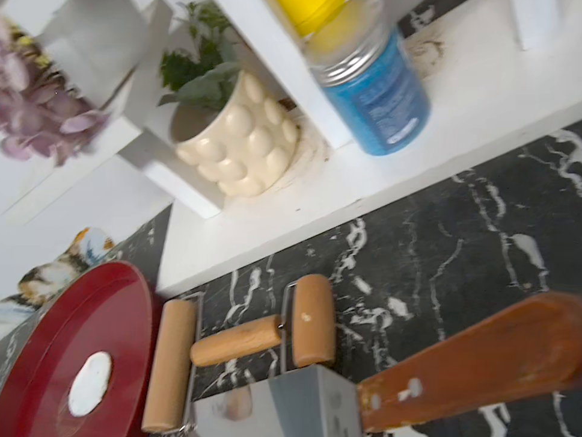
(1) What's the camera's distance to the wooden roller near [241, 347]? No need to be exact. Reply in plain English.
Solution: Looking through the camera, the wooden roller near [241, 347] is about 31 cm away.
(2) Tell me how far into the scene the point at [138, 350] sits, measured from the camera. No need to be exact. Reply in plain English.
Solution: The depth of the point at [138, 350] is 43 cm.
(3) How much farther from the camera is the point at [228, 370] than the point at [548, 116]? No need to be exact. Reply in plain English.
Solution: Relative to the camera, the point at [228, 370] is deeper than the point at [548, 116] by 9 cm.
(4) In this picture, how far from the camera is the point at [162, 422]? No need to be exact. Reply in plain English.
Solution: The distance between the lens and the point at [162, 422] is 32 cm.
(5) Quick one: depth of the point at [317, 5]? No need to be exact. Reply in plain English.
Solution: The point at [317, 5] appears at a camera distance of 30 cm.
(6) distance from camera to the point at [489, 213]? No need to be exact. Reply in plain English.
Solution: The photo places the point at [489, 213] at a depth of 26 cm.
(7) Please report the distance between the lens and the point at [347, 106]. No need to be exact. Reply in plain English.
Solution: Measured from the camera, the point at [347, 106] is 29 cm away.
